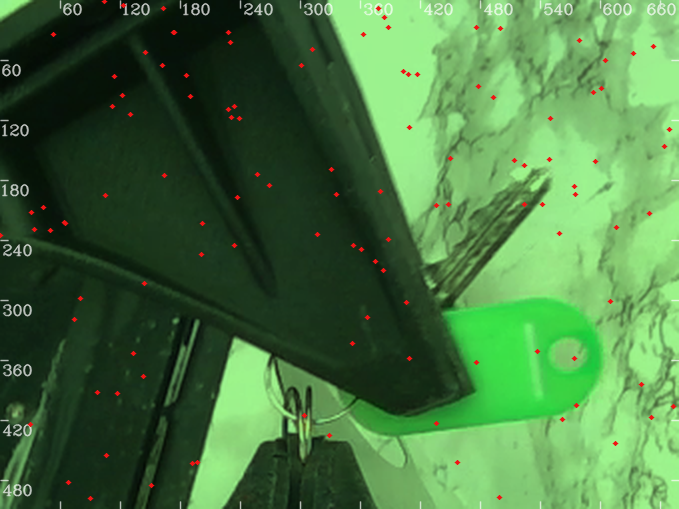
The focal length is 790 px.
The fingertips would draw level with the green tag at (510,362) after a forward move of 8 mm.
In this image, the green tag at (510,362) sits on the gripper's right.
